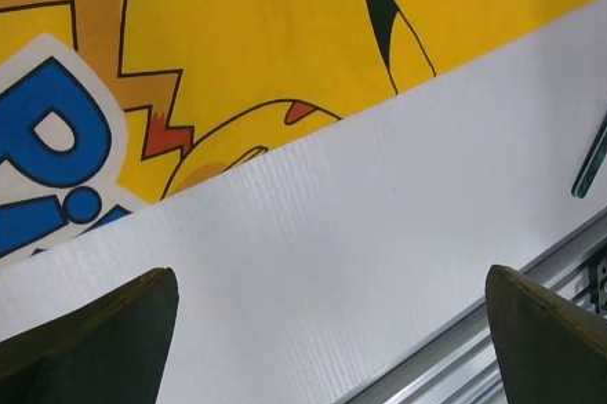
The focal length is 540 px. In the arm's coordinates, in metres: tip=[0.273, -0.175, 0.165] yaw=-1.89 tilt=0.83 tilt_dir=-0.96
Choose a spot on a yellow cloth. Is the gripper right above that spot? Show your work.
Yellow cloth: pixel (258, 31)
Where the gripper would land: (172, 191)
Offset right in the image ≈ 0.050 m
Offset up in the image ≈ 0.080 m
Image right, in the arm's axes = (cos(yaw), sin(yaw)) = (cos(-1.89), sin(-1.89)) = (-0.314, -0.949)
Image up, in the arm's axes = (-sin(yaw), cos(yaw)) = (0.949, -0.314)
Move = offset right · image right + offset up · image up = 0.050 · (-0.314, -0.949) + 0.080 · (0.949, -0.314) = (0.060, -0.073) m
New position = tip + move = (0.273, -0.175) + (0.060, -0.073) = (0.333, -0.248) m
Distance to move = √(0.060² + (-0.073)²) = 0.094 m
Lined up (within 0.02 m)? 0.094 ≥ 0.02, so no
